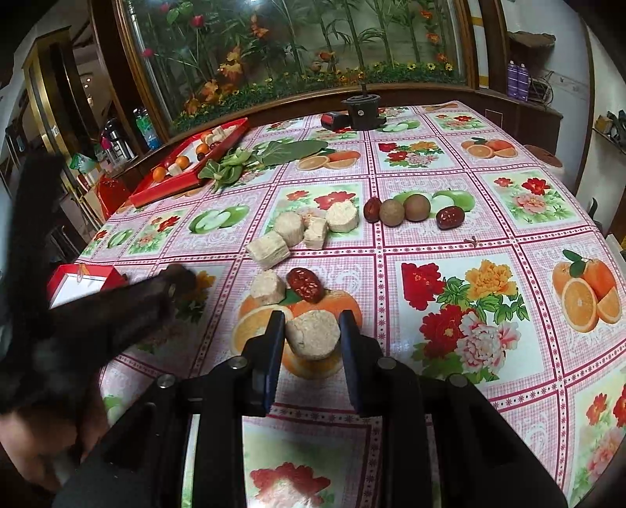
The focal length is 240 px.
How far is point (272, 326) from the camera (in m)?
0.102
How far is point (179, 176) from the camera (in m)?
0.344
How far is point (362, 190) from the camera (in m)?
0.247
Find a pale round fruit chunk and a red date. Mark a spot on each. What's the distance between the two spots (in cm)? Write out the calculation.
Pale round fruit chunk: at (313, 338), depth ≈ 11.0 cm
Red date: at (305, 284), depth ≈ 15.8 cm
Difference across the image ≈ 2.1 cm
Depth difference = 15.8 − 11.0 = 4.8 cm
Total distance = √(difference across the image² + depth difference²) = √(2.1² + 4.8²) = 5.2 cm
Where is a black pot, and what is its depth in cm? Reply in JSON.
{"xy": [362, 111], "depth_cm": 35.9}
